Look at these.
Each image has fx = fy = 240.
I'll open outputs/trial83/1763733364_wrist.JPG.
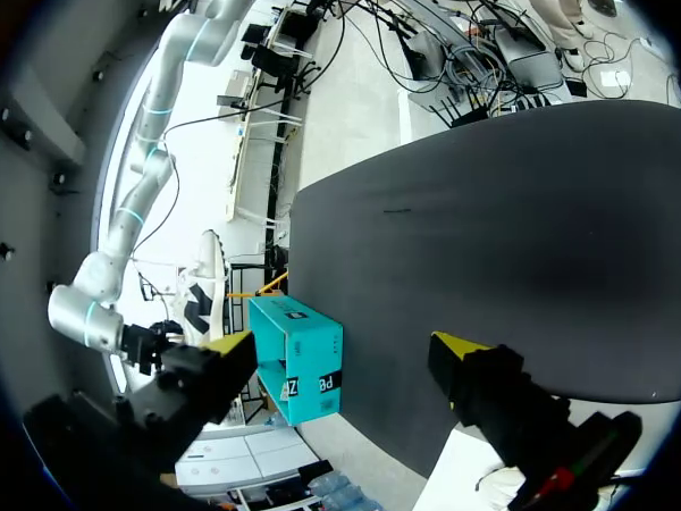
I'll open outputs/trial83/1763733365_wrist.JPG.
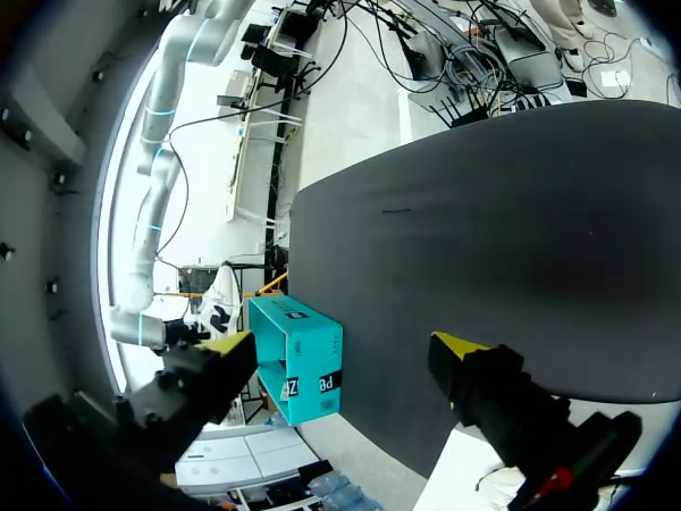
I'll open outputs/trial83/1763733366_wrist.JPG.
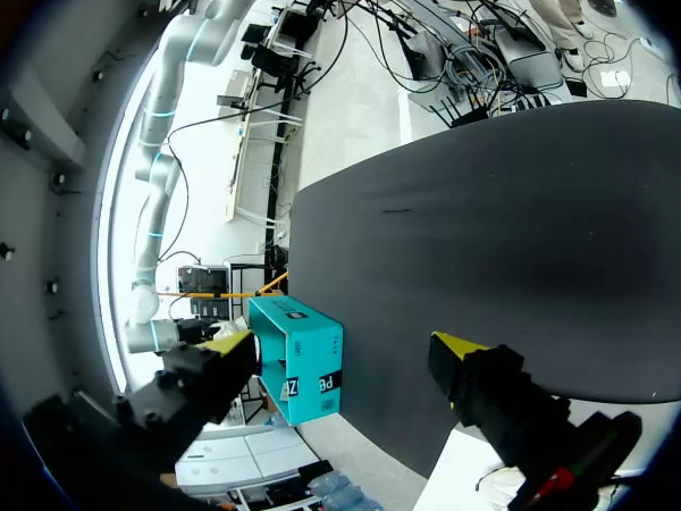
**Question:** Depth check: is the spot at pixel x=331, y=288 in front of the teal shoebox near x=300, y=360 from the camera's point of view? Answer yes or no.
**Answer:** no

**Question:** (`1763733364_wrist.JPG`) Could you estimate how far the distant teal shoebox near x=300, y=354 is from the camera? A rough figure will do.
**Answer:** Looks like 53 cm.

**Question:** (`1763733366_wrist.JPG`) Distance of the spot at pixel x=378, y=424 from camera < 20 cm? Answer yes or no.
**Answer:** no

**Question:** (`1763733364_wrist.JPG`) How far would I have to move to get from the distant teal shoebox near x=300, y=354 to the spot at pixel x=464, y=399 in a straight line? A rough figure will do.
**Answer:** Roughly 51 cm in a straight line.

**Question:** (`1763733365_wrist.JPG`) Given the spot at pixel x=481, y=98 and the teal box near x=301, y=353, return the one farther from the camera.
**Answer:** I think the spot at pixel x=481, y=98.

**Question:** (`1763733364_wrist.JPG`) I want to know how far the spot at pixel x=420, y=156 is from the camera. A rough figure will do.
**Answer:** Close to 40 cm.

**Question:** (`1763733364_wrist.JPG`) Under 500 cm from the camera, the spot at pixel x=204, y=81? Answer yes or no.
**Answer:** yes

